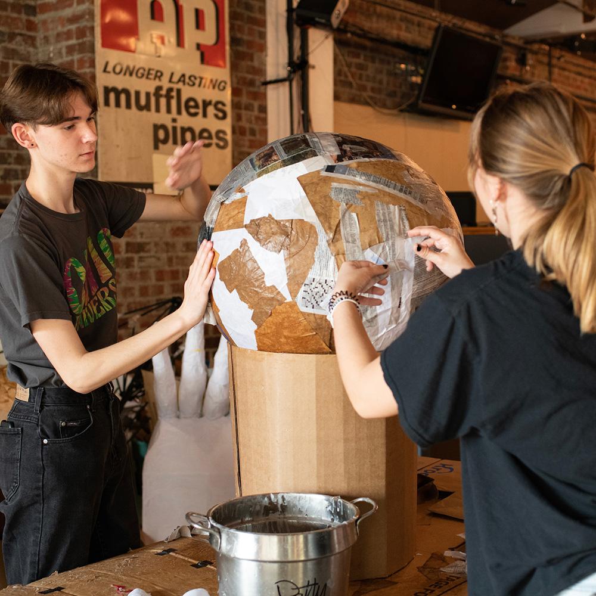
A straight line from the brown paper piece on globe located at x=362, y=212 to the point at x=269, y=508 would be 0.7 m long.
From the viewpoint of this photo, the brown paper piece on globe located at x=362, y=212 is 2.7 m away.
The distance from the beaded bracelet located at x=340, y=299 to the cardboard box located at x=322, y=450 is 0.4 m.
